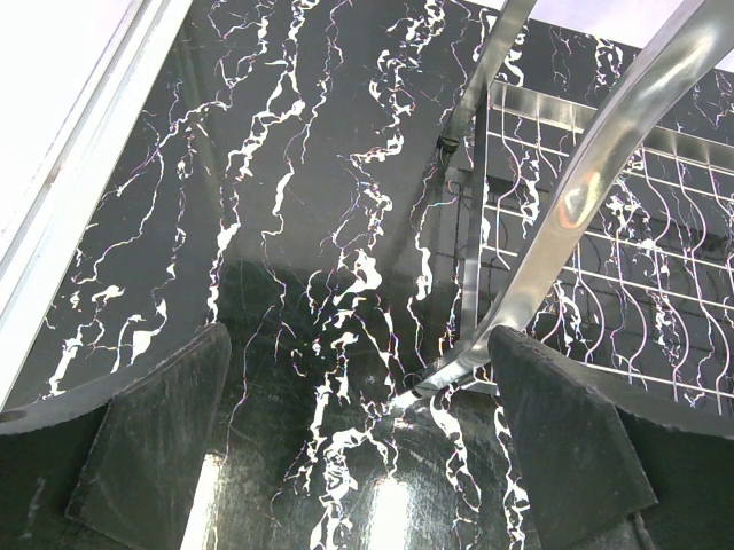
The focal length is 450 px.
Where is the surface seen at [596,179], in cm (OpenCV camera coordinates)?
(9.2, -4.0, 18.0)

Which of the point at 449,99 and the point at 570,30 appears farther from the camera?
the point at 570,30

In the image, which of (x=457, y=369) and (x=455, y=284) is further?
(x=455, y=284)

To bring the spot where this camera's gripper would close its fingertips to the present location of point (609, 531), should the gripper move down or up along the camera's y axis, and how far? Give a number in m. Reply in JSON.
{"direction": "down", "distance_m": 0.027}

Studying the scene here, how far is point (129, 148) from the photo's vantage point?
1.331 ft

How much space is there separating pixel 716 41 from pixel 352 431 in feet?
0.997

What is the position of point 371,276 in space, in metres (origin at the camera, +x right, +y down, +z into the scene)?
(0.002, -0.002, 0.396)

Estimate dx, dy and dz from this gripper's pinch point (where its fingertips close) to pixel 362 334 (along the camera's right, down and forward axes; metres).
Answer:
(-0.003, 0.027, 0.224)

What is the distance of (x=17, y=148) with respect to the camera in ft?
1.261

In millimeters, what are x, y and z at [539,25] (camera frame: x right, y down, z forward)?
(225, -333, 581)

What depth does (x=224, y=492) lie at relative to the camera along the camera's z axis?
31.1 cm

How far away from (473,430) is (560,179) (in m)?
0.235

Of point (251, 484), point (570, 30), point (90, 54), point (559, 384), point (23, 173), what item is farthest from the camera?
point (570, 30)

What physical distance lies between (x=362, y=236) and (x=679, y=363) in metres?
0.319

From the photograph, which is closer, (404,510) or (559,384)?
(559,384)

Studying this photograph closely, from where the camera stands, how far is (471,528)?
329 millimetres

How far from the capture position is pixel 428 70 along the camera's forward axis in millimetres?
512

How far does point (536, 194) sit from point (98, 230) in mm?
415

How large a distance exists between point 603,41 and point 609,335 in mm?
420

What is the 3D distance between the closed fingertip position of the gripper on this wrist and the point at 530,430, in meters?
0.059

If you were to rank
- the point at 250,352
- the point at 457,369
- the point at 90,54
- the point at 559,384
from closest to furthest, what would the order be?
the point at 559,384
the point at 457,369
the point at 250,352
the point at 90,54

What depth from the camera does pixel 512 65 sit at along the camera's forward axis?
0.540 metres

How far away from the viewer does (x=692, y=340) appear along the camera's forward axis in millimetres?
427

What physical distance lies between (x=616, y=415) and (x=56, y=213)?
430 mm

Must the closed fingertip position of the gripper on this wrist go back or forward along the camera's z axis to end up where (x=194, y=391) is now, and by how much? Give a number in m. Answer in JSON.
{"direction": "back", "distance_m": 0.034}

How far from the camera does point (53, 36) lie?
39.9 cm

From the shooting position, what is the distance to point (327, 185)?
1.399ft
